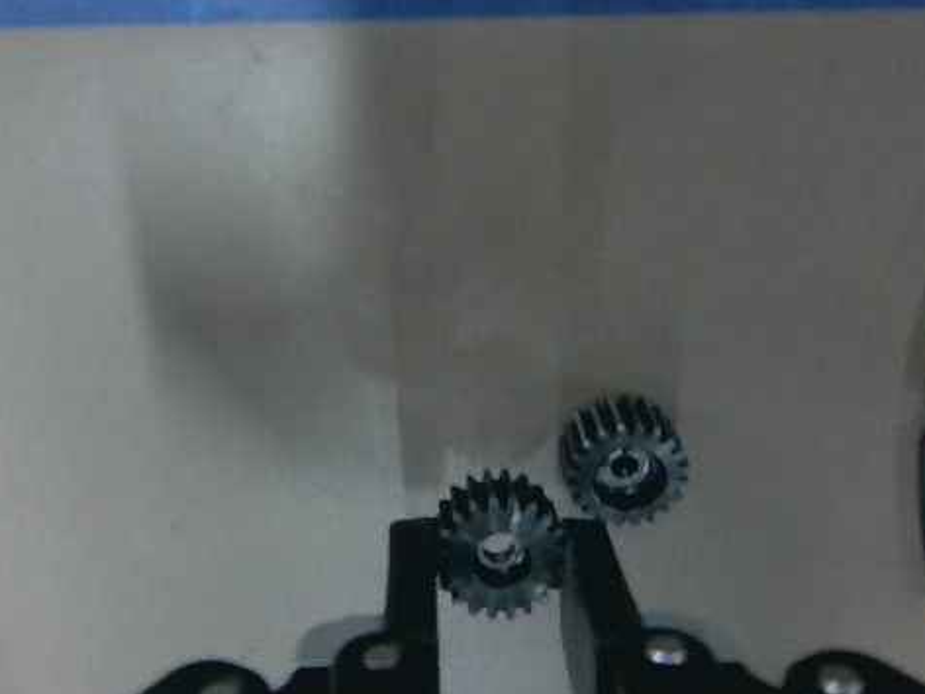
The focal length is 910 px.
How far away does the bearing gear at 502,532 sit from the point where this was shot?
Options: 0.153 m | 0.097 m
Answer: 0.153 m
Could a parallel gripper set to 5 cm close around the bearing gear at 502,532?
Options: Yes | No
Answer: Yes
